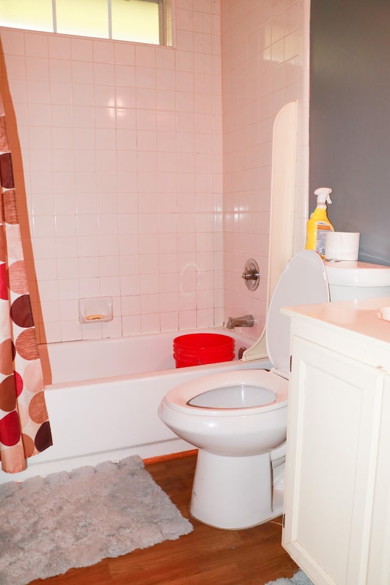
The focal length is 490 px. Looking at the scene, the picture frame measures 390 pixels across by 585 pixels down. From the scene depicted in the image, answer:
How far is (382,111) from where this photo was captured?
1.62m

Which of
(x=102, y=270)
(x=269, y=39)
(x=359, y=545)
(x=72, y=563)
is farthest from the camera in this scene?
(x=102, y=270)

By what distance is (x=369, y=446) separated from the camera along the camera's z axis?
1027 mm

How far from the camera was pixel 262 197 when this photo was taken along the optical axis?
2.40m

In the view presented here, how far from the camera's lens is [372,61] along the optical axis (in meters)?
1.65

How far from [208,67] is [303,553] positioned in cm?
243

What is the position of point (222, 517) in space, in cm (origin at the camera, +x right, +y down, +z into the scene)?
(10, 79, 172)

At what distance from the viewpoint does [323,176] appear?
1.95 metres

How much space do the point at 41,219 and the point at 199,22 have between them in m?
1.38

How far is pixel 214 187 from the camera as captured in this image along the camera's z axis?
283cm

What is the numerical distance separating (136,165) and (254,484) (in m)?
1.73

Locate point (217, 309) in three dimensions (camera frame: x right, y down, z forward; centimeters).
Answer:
(14, 10, 294)

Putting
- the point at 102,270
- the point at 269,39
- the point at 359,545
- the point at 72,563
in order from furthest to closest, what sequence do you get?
the point at 102,270 → the point at 269,39 → the point at 72,563 → the point at 359,545

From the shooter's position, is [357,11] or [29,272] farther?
[29,272]

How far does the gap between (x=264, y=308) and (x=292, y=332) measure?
111cm

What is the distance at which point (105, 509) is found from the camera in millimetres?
1802

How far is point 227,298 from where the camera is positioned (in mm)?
2879

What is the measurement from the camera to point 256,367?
7.21 ft

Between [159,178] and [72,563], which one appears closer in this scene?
[72,563]

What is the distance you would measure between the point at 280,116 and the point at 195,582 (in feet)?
5.71

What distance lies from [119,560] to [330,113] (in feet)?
5.73

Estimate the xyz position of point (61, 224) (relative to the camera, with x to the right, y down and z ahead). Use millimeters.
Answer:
(-696, -355, 2564)
